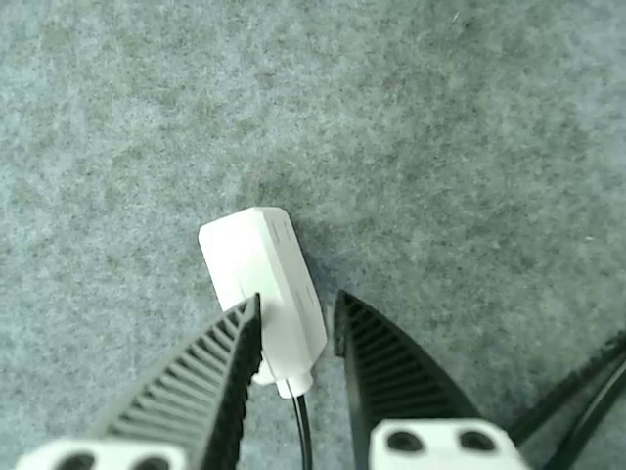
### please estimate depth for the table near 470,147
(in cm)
About 14.7 cm.

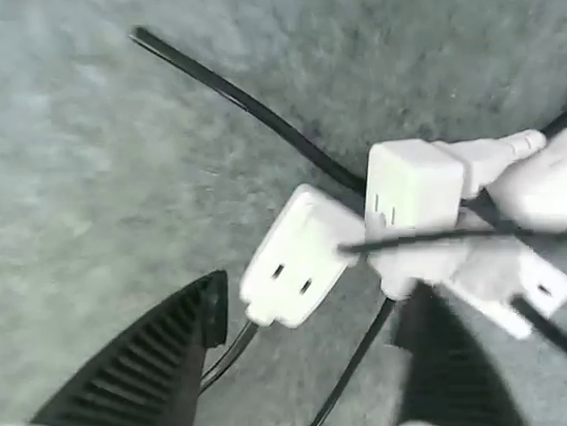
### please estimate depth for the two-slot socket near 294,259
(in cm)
About 17.6 cm.

